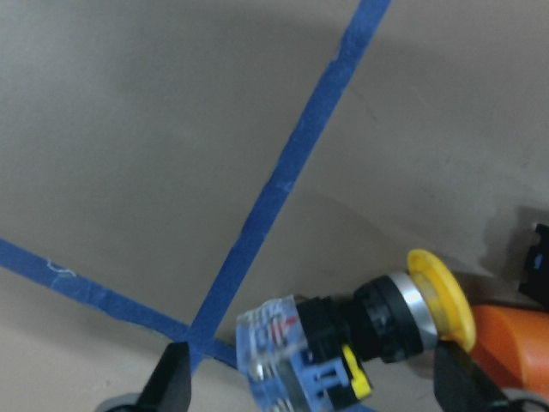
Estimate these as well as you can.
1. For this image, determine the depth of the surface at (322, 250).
~158 mm
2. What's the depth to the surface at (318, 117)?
~151 mm
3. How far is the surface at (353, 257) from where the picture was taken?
~159 mm
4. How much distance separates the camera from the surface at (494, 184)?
~159 mm
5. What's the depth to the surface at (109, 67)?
~144 mm
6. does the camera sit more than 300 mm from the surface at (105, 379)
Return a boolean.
false
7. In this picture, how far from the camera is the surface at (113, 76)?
~144 mm
